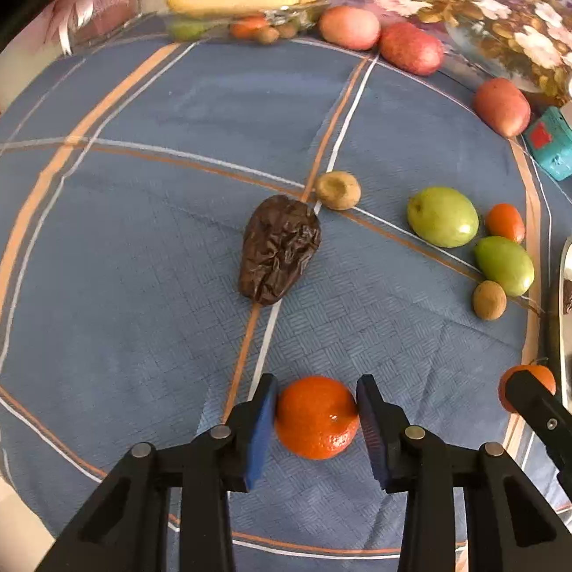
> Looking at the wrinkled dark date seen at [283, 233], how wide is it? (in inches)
1.3 in
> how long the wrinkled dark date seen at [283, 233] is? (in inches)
2.0 in
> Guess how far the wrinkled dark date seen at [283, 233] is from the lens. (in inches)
4.7 in
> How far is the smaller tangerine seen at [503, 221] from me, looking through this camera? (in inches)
6.1 in
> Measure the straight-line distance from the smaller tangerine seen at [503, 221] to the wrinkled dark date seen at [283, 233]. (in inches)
6.3 in
